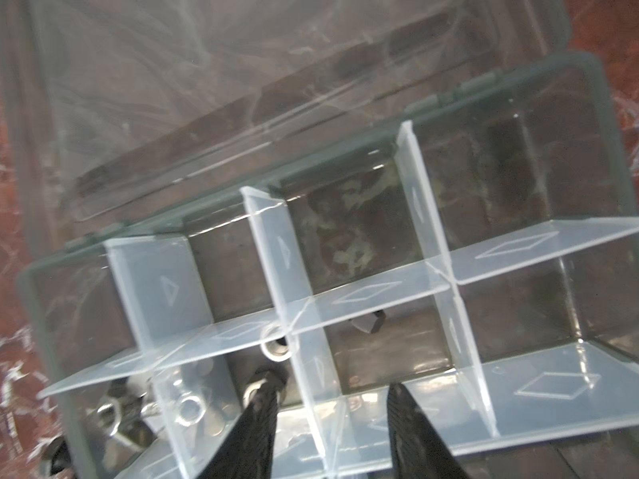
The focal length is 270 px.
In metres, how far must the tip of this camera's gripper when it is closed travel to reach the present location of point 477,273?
0.071

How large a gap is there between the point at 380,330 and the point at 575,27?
19.0cm

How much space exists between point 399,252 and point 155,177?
0.562 feet

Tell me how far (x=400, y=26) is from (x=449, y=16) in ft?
0.088

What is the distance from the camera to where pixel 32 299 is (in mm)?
160

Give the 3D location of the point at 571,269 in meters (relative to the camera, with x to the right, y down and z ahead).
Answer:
(0.137, 0.015, 0.140)

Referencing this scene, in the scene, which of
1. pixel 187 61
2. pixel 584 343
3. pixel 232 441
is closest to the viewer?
pixel 232 441

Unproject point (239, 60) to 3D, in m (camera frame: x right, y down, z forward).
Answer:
(-0.051, -0.107, 0.175)

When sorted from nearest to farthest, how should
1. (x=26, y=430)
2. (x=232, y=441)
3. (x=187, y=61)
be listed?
1. (x=232, y=441)
2. (x=187, y=61)
3. (x=26, y=430)

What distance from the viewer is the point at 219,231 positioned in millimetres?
183

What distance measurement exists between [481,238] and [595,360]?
7.5 centimetres

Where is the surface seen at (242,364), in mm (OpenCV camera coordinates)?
(-52, 80, 186)

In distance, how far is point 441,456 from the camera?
0.061 metres

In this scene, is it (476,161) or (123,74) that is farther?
(123,74)

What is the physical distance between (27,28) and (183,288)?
213 millimetres

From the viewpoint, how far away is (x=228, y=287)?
18.5 centimetres

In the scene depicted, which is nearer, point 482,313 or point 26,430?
point 482,313

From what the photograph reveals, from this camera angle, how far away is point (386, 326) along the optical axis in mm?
167

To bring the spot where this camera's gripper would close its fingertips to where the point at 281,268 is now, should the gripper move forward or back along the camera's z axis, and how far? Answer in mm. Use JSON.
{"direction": "forward", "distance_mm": 37}

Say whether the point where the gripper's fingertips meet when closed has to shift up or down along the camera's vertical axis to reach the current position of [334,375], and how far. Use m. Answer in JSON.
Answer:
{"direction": "down", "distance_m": 0.028}

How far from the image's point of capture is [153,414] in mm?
164

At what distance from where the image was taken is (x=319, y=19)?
0.537 ft

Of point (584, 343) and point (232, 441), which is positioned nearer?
point (232, 441)

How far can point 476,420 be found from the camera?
0.116m

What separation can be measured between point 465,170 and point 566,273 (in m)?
0.076

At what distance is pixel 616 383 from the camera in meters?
0.111

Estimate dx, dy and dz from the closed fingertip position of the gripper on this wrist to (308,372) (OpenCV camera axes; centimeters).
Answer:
(-0.9, 0.7, 3.2)
